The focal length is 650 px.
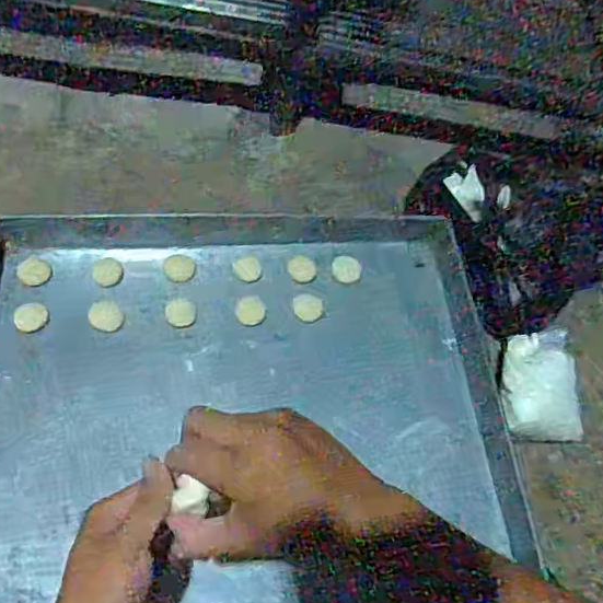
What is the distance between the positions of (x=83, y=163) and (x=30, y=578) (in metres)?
0.543

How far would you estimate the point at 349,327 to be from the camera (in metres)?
0.728

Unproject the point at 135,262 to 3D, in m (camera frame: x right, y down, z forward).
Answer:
(-0.189, -0.044, 0.728)

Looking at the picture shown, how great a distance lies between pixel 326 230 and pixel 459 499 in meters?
0.335

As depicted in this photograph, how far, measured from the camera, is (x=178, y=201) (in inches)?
34.87

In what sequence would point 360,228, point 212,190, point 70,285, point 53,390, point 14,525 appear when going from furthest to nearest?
point 212,190 → point 360,228 → point 70,285 → point 53,390 → point 14,525

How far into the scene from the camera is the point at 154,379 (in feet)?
2.179

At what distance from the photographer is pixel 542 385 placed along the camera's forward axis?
2.254 ft

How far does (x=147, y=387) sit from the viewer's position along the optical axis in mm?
658

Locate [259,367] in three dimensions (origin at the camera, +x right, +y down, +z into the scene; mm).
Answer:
(-45, 70, 687)

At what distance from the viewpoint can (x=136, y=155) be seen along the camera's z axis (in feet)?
2.930

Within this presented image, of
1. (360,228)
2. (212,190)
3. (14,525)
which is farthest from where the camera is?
(212,190)

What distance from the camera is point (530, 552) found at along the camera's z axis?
603 millimetres

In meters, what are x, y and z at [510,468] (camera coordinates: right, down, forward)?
(0.199, 0.161, 0.636)

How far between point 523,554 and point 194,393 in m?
0.346

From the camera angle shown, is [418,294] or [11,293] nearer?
[11,293]

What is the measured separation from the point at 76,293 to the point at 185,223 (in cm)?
15.1

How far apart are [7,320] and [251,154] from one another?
0.393m

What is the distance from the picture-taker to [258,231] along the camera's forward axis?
778 mm

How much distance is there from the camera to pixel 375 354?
71.3cm

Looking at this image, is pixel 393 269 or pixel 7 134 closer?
pixel 393 269

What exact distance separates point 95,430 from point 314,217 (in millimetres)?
361
